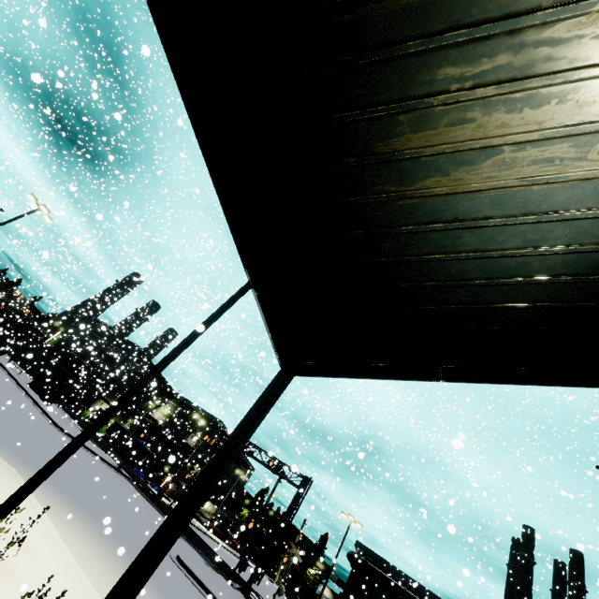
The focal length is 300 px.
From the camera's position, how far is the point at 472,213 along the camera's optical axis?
376 centimetres

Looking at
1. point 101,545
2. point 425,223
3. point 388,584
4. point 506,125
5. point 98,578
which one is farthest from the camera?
point 388,584

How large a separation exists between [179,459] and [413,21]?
6880cm

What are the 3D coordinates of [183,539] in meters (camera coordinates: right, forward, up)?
(-9.73, 25.20, -20.20)

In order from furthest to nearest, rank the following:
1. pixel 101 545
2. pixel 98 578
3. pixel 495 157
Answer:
pixel 101 545
pixel 98 578
pixel 495 157

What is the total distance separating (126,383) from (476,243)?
69.7m

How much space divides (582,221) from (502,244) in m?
0.83

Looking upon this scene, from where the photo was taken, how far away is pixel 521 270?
4.14m

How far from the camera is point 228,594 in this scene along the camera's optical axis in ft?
57.7

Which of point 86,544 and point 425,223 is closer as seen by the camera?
point 425,223

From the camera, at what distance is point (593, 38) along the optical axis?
103 inches

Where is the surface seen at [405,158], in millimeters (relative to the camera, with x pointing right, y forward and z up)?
(1237, 3486, 1640)

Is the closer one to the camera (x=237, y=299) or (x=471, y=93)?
(x=471, y=93)

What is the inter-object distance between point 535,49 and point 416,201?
5.35 feet

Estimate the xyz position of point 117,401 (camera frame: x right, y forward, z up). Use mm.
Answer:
(-4302, 7078, -2400)

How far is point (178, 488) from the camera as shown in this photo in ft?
179

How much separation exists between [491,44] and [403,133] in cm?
97

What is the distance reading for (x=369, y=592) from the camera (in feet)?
123

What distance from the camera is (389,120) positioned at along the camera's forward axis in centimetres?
327

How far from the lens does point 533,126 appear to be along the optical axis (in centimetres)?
308

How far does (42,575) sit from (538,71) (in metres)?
10.6

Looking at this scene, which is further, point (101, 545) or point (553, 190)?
point (101, 545)

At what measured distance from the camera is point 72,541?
880 cm
